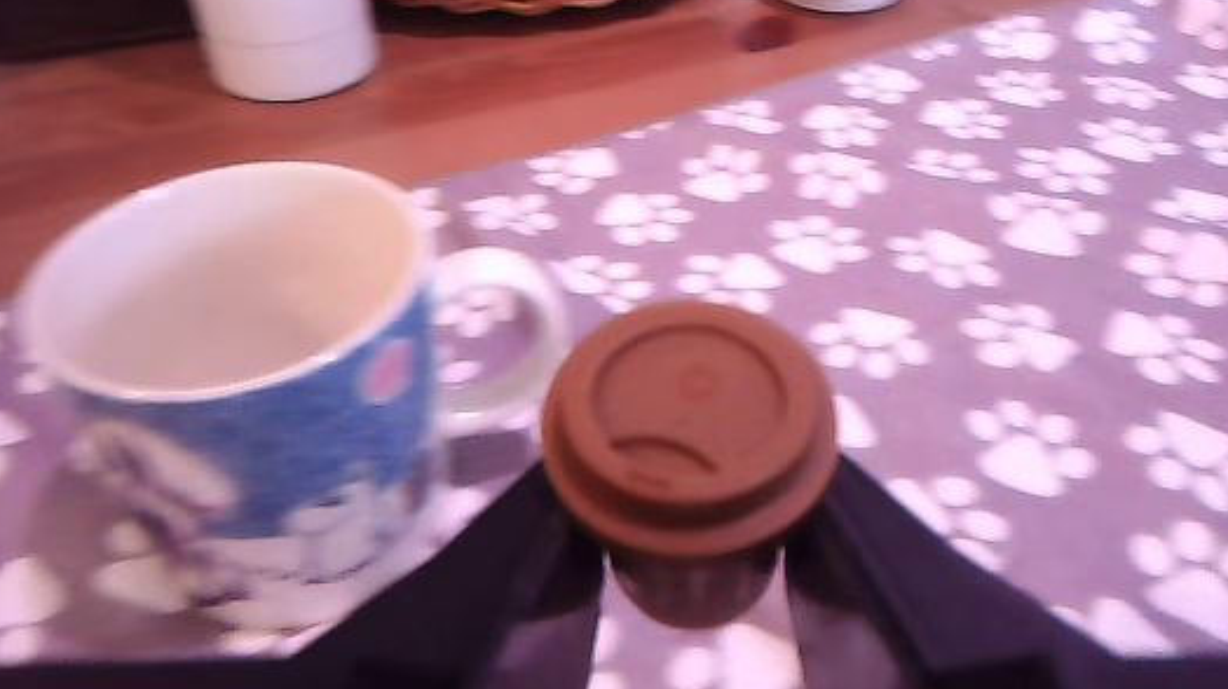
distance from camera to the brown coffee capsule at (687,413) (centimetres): 10.9
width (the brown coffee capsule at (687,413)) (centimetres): 2.9
